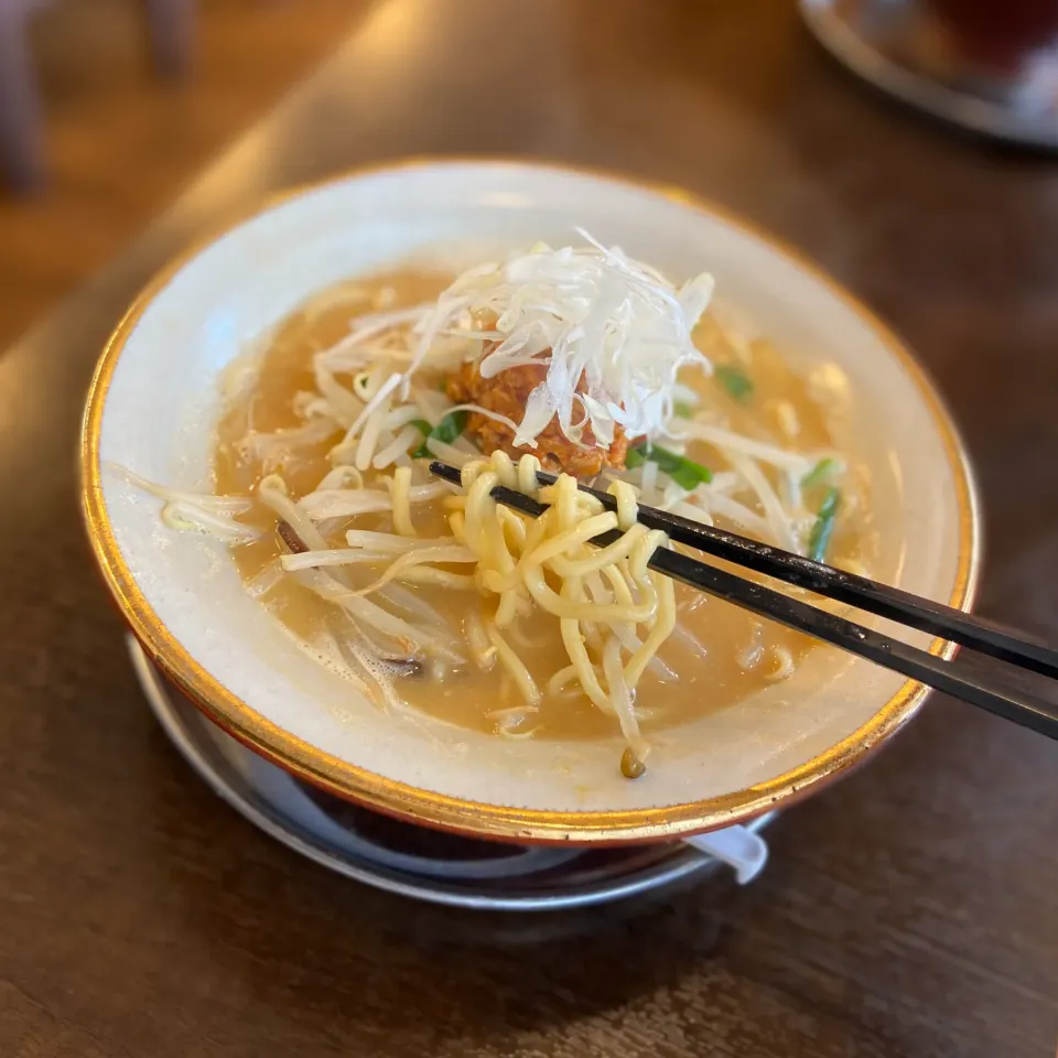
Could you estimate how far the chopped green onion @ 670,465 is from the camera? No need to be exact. 41 centimeters.
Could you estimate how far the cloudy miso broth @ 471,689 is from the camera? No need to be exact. 37 centimeters.
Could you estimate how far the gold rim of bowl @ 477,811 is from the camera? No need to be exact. 33 centimeters.
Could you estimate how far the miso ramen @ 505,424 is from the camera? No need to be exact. 39 centimeters.
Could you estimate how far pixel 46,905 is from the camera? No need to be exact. 35 centimeters.
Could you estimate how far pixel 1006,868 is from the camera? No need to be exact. 39 centimeters.
